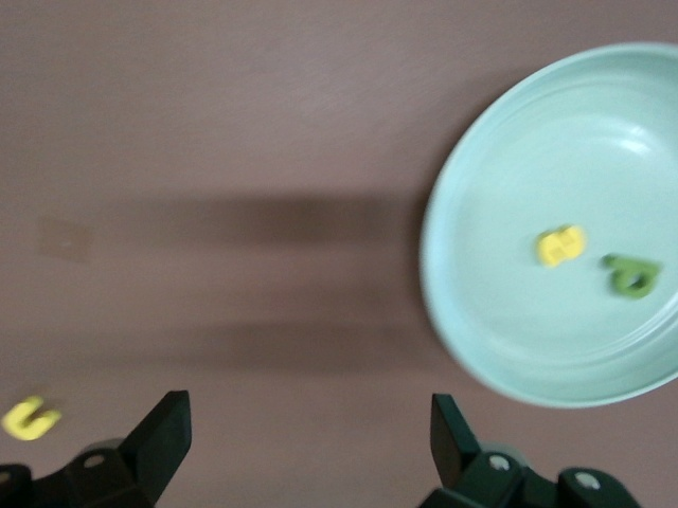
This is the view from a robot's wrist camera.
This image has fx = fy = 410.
Give the depth of the spot at (75, 202) relative to the camera. Reply in plain English.
23.2 cm, roughly.
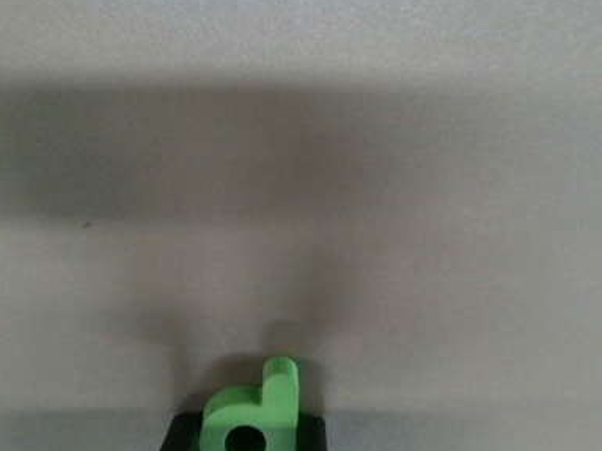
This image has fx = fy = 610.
Give the depth of the spot at (267, 300) relative to the camera. Reply in plain English.
14.3 cm, roughly.
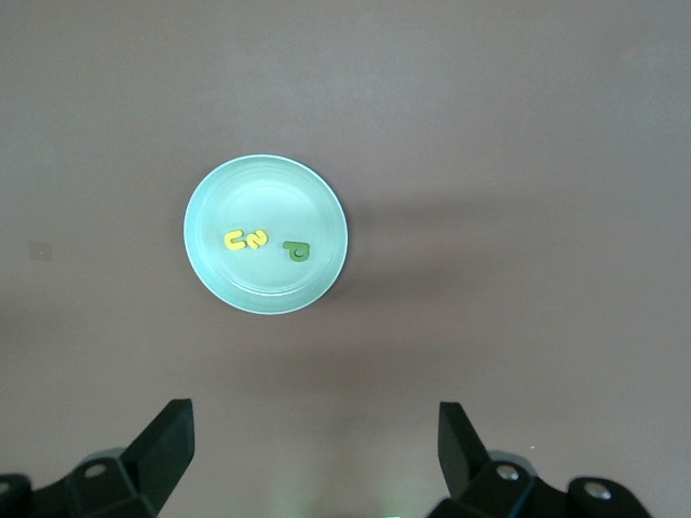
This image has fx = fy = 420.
Give the depth of the spot at (457, 220) relative to the camera. Reply in plain English.
52.6 cm, roughly.
